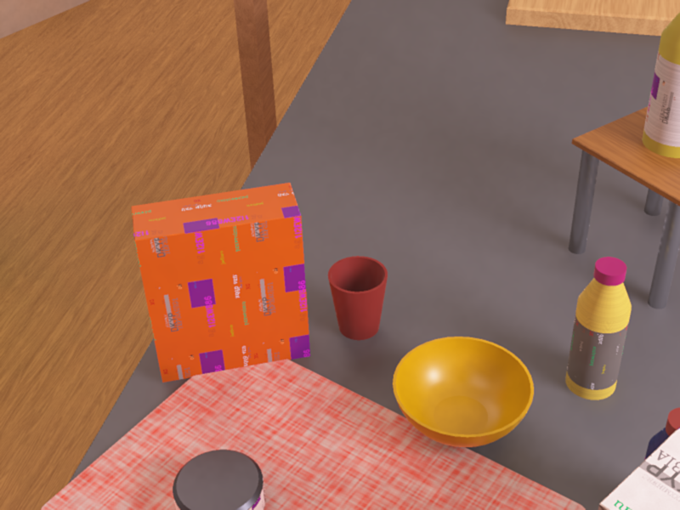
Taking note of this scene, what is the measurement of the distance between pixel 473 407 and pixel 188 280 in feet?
1.06

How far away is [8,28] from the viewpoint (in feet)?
11.16

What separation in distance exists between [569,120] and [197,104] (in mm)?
1697

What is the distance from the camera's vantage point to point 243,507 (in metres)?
0.90

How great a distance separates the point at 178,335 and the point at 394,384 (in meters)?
0.24

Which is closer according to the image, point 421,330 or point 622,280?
point 622,280

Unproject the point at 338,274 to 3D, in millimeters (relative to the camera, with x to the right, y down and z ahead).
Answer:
(-1, 23, 1115)

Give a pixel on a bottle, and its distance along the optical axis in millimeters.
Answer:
(599, 331), 979 millimeters

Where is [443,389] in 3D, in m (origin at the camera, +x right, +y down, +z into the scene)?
(0.110, 0.143, 1.043)

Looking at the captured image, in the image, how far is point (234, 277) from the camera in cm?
101.1

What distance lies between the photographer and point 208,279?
1.00 m

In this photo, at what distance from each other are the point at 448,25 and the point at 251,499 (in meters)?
1.12

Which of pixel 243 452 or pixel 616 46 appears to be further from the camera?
pixel 616 46

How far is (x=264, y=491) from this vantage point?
3.070 feet

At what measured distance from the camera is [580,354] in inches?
39.71

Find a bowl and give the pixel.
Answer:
(462,390)

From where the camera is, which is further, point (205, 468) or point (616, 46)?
point (616, 46)

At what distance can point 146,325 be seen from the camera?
7.172ft

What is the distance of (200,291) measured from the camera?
3.321 ft
